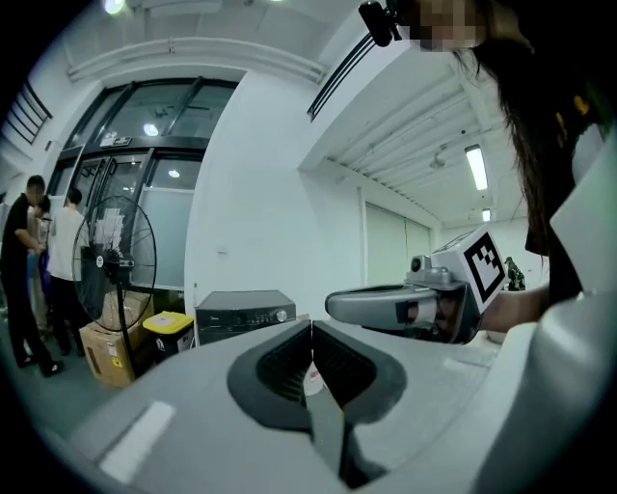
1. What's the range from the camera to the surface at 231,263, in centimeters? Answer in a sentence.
The depth of the surface at 231,263 is 136.0 centimeters.
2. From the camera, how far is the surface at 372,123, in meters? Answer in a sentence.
From where the picture was taken, the surface at 372,123 is about 1.207 meters away.
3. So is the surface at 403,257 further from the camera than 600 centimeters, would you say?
No
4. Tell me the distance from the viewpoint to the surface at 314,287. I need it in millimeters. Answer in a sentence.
Along the camera's viewing axis, the surface at 314,287 is 1753 millimeters out.
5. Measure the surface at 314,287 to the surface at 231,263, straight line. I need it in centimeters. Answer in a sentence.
distance from the surface at 314,287 to the surface at 231,263 is roughly 98.5 centimeters
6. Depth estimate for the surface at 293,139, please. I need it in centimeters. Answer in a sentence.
The surface at 293,139 has a depth from the camera of 177.9 centimeters.
